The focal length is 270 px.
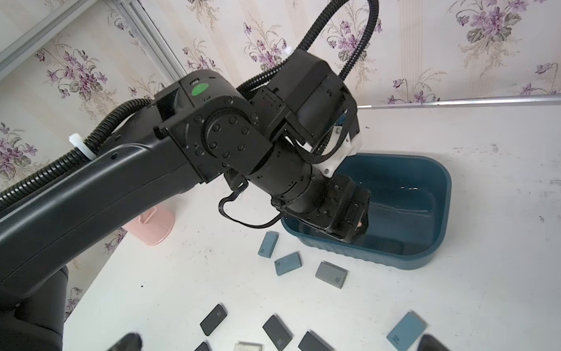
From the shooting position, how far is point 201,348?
1.419 ft

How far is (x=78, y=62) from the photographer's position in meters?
0.649

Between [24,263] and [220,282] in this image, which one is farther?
[220,282]

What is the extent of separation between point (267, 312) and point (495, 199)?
1.256ft

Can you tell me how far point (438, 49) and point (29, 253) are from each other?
64.9cm

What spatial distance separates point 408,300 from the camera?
376mm

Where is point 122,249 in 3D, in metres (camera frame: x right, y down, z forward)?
(-0.399, 0.175, 0.670)

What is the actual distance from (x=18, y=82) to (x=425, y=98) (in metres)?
0.852

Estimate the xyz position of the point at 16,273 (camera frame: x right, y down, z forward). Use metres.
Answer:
(-0.186, 0.064, 0.184)

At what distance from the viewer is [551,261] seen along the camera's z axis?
345mm

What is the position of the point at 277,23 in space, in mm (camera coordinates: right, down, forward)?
(-8, -312, 630)

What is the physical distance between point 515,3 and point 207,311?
686mm

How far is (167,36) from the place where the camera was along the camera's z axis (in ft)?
2.548

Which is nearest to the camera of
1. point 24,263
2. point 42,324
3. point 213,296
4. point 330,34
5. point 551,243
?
point 24,263

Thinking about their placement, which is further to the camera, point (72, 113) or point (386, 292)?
point (72, 113)

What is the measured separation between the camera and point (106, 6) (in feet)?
2.244

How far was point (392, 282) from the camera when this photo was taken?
15.59 inches

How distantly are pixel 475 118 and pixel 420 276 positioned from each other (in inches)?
12.03

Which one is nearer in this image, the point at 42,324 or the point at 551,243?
the point at 42,324

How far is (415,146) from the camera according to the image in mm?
529

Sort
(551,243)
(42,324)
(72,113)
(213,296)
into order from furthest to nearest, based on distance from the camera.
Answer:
(72,113)
(213,296)
(551,243)
(42,324)

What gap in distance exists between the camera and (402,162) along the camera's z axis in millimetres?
446

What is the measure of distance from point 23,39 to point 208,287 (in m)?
0.579
